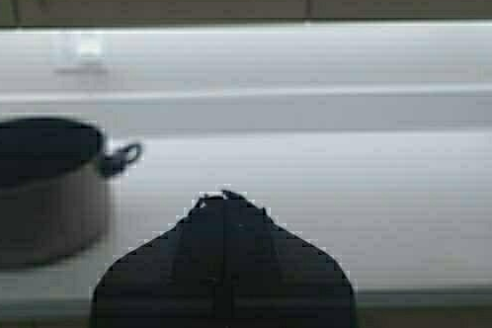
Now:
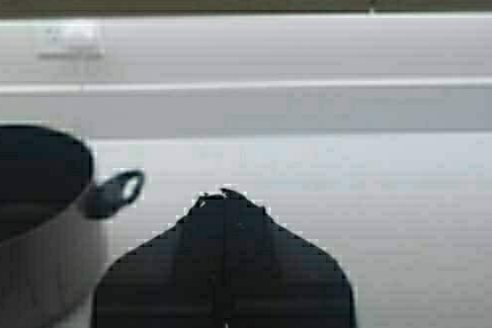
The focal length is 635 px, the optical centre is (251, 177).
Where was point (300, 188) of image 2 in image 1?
[265, 168]
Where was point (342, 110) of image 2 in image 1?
[297, 109]
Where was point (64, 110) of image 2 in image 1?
[75, 114]
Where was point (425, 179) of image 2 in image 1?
[364, 161]
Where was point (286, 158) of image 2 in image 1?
[254, 149]
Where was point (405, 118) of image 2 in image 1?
[347, 115]
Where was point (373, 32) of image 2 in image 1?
[319, 47]
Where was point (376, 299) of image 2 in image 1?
[322, 236]
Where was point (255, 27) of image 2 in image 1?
[227, 44]
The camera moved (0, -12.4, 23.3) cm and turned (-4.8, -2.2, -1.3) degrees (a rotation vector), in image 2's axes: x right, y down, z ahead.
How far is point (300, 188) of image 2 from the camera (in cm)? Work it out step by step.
Same point in image 1: (265, 168)
Lens distortion: small
Corrected for the turn = (265, 168) rotated by (4.8, 2.2, 1.3) degrees = (290, 115)
Parallax in y = 115 - 188 = -73 px
Pixels from centre = 115 - 177 = -62 px
Depth = (focal length · move down - pixels from centre · move ahead) / parallax = (635 · (-12.4) - (-62) · 23.3) / (-73) = (-7874 - (-1444.6)) / (-73) = -6429.4 / (-73) = 88.1 cm
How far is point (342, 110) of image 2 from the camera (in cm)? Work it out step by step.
Same point in image 1: (297, 109)
Lens distortion: small
Corrected for the turn = (297, 109) rotated by (4.8, 2.2, 1.3) degrees = (325, 56)
Parallax in y = 56 - 110 = -54 px
Pixels from centre = 56 - 177 = -121 px
Depth = (focal length · move down - pixels from centre · move ahead) / parallax = (635 · (-12.4) - (-121) · 23.3) / (-54) = (-7874 - (-2819.3)) / (-54) = -5054.7 / (-54) = 93.6 cm
